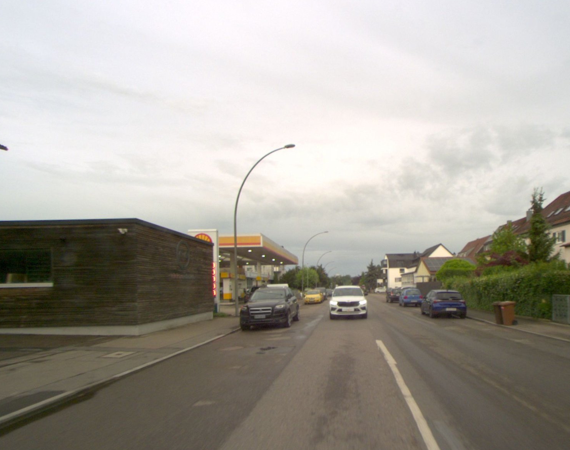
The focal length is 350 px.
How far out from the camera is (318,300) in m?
36.0

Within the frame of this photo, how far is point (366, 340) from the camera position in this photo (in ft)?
31.6

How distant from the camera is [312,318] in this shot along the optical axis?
18605mm

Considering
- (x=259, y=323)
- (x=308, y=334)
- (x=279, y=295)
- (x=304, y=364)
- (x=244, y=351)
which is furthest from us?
(x=279, y=295)

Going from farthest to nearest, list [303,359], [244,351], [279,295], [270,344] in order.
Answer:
[279,295], [270,344], [244,351], [303,359]

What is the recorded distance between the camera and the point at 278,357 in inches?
337

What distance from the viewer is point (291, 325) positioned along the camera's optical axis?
1426cm

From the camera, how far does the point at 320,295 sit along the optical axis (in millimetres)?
35449

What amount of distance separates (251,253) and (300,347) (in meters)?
27.0

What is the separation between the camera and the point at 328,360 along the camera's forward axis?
758 cm

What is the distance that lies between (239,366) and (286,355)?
4.25ft

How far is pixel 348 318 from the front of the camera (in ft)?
57.3

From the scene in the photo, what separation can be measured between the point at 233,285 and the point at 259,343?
23246 millimetres

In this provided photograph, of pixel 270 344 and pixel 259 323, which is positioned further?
pixel 259 323

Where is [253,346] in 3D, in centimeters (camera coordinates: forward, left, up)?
(1044, 100, -361)

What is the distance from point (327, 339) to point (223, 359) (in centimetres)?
362

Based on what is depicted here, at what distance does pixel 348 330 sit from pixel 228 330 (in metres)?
4.95

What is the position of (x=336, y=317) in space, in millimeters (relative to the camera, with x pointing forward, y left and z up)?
(16190, -2396, -4309)

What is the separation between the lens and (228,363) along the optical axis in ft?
26.8

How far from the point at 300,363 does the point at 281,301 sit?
694 cm

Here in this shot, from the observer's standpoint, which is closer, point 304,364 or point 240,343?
point 304,364

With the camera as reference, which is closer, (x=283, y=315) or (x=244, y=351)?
(x=244, y=351)

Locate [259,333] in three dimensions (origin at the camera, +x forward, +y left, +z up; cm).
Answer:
(1354, 103, -417)
